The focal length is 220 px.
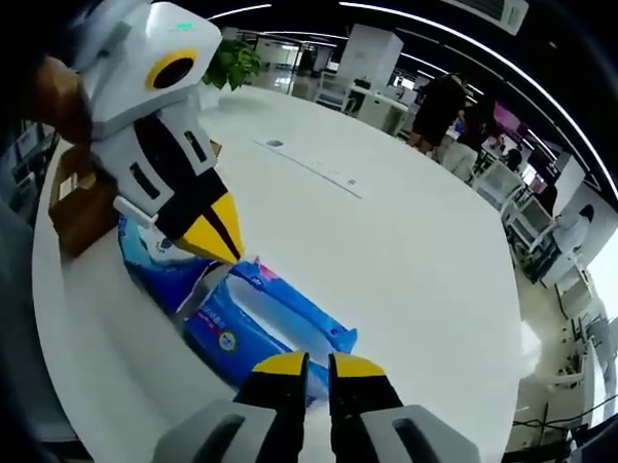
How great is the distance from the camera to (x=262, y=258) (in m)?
0.255

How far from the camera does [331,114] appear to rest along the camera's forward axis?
2.859ft

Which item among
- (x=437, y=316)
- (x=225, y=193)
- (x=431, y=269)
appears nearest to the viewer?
(x=225, y=193)

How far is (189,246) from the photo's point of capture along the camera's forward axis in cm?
12.4

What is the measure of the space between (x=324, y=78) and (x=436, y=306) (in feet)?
11.351

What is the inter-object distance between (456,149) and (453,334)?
2.455m

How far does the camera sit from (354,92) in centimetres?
275.9

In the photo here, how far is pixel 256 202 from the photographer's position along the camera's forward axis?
0.324 metres

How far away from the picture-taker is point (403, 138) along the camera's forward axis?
101.46 inches

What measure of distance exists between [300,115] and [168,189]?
75.7 cm

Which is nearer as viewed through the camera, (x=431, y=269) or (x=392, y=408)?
(x=392, y=408)

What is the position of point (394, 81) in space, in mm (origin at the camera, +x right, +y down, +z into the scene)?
(2207, -4117, 4501)

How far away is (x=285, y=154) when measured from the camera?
46.0 centimetres

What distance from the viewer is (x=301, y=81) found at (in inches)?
177.87

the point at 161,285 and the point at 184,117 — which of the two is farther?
the point at 161,285

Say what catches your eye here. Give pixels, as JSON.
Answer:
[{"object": "brown cardboard box", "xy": [77, 207]}]

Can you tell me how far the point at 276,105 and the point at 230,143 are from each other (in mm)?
485

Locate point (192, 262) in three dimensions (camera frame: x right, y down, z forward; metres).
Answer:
(-0.115, 0.028, 0.191)
